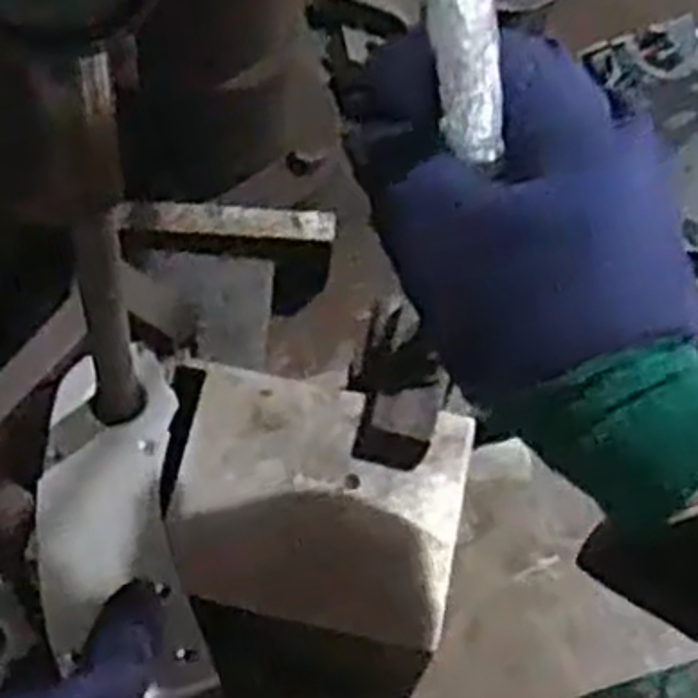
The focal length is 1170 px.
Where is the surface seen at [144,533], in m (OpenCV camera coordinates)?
(-0.090, 0.081, 0.501)

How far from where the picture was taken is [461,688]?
1.838ft

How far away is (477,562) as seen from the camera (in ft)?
1.933

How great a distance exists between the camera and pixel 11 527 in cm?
49.4

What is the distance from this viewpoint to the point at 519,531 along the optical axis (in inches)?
23.69

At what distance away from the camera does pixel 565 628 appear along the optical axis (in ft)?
1.917

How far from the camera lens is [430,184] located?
1.167 feet

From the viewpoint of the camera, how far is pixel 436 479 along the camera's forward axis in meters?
0.533

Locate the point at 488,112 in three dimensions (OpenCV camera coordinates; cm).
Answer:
(3.9, -6.8, 36.1)

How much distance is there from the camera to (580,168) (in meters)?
0.349

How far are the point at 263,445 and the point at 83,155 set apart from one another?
194 mm

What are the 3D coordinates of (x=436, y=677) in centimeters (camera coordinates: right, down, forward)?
(4.1, 15.9, 56.0)

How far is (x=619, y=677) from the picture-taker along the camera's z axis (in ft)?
1.882

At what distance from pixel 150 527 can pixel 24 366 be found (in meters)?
0.099
